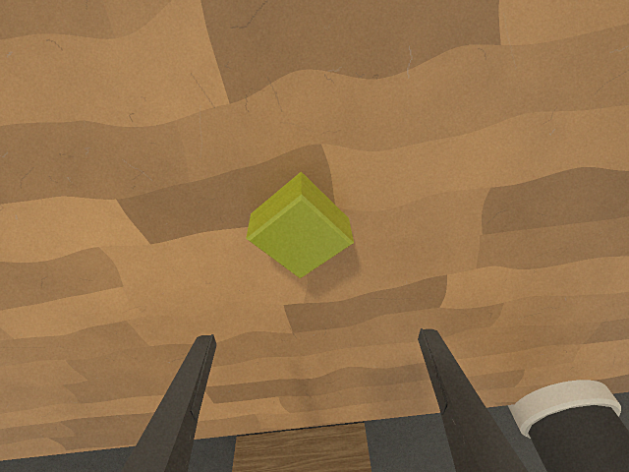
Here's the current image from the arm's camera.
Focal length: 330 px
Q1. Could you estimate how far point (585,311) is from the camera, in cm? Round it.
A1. 24cm

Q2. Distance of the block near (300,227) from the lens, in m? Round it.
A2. 0.15m

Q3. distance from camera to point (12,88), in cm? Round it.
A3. 13cm

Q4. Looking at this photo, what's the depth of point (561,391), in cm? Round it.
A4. 30cm

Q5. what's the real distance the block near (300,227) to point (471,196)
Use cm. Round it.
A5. 9cm

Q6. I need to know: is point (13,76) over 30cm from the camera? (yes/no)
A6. no

